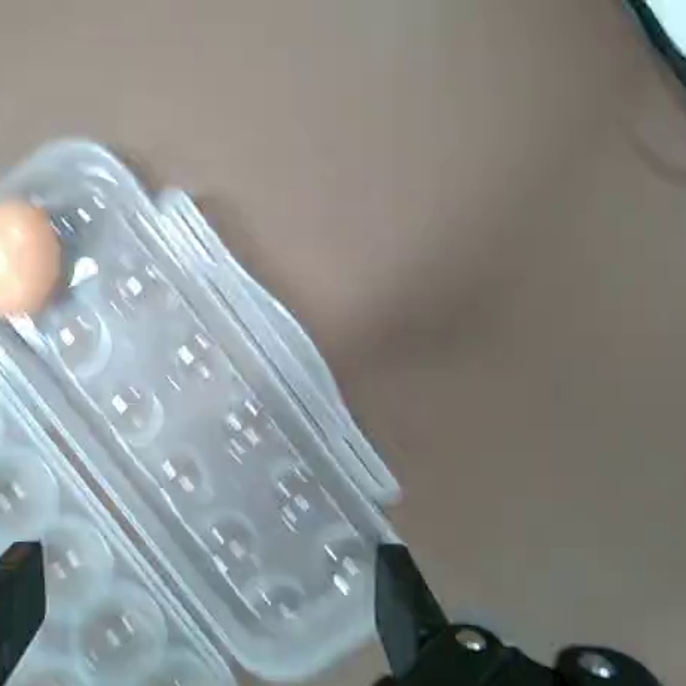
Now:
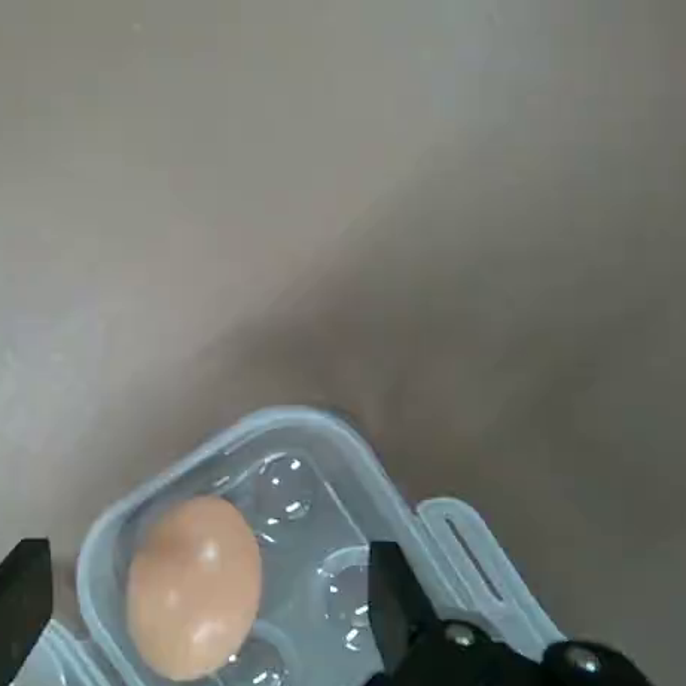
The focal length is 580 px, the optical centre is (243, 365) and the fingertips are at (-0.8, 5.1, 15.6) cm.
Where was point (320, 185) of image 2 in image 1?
out of view
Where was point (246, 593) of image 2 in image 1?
[46, 262]
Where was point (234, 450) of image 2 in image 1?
[39, 176]
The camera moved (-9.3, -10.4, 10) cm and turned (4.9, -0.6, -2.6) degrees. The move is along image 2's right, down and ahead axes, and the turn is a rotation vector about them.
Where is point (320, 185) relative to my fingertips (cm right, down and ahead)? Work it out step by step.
Match in image 1: out of view, so can't triangulate
Estimated depth ≈ 20.7 cm
Right of the camera = (x − centre x) × depth / focal length = (320 − 243) × 20.7 / 580 = 2.7 cm
Down from the camera = (y − centre y) × depth / focal length = (185 − 365) × 20.7 / 580 = -6.4 cm
From the fingertips = (right, down, depth) − fingertips = (2.7, -6.4, 20.7) − (-0.8, 5.1, 15.6) = (3.5, -11.5, 5.1) cm
Would the fingertips close on that exact spot? no
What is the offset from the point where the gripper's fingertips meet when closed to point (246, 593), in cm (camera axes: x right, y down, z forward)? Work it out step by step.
Match in image 1: (46, 262)
Lens distortion: small
Corrected for the turn = (46, 262) rotated by (-4.9, 0.6, 2.6) degrees = (59, 304)
Parallax in y = 304 − 593 = -289 px
Pixels from centre = 304 − 365 = -61 px
Depth = (focal length × move down − pixels from centre × move ahead) / parallax = (580 × (-10.4) − (-61) × 10) / (-289) = (-6032 − (-610)) / (-289) = -5422 / (-289) = 18.8 cm
Right of the camera = (x − centre x) × depth / focal length = (246 − 243) × 18.8 / 580 = 0.1 cm
Down from the camera = (y − centre y) × depth / focal length = (593 − 365) × 18.8 / 580 = 7.4 cm
From the fingertips = (right, down, depth) − fingertips = (0.1, 7.4, 18.8) − (-0.8, 5.1, 15.6) = (0.9, 2.3, 3.2) cm
Would the fingertips close on that exact spot? no
